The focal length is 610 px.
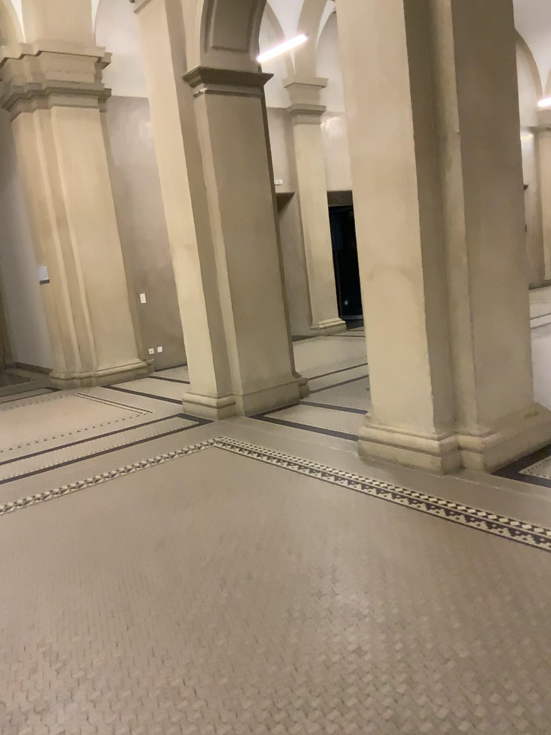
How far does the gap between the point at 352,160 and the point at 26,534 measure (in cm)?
308

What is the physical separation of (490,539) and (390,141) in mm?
2390

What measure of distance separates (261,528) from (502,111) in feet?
9.52

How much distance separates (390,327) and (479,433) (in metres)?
0.89

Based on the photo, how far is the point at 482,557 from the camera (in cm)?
272

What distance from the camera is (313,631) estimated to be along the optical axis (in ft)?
7.59

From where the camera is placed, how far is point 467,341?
3.85 m

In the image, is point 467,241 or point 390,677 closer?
point 390,677

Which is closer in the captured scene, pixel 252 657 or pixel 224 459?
pixel 252 657

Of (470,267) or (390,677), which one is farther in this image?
(470,267)

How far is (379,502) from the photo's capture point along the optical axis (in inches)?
136

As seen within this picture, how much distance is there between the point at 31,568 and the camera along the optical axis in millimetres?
3135

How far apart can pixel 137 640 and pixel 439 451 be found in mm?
2266

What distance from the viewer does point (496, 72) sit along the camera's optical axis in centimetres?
372

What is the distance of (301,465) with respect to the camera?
13.8 ft

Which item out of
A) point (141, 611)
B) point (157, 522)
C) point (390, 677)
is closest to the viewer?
point (390, 677)

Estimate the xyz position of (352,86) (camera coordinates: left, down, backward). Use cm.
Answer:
(-49, -171, -381)

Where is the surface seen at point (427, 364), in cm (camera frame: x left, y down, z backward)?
(-96, 3, -382)

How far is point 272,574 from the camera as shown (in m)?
2.77

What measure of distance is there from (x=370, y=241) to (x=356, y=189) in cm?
35

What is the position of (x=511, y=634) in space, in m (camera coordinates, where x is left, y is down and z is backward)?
(-0.84, 0.98, -2.17)

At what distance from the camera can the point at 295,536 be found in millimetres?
3123

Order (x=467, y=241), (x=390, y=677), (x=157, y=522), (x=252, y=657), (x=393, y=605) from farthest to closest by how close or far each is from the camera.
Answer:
(x=467, y=241) > (x=157, y=522) > (x=393, y=605) > (x=252, y=657) > (x=390, y=677)
